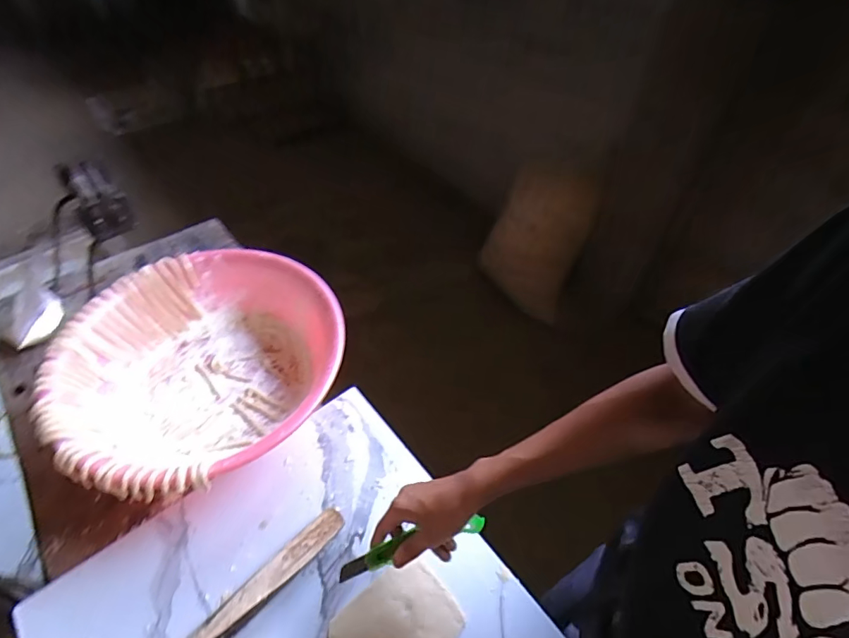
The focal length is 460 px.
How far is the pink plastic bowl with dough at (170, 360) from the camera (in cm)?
72.0
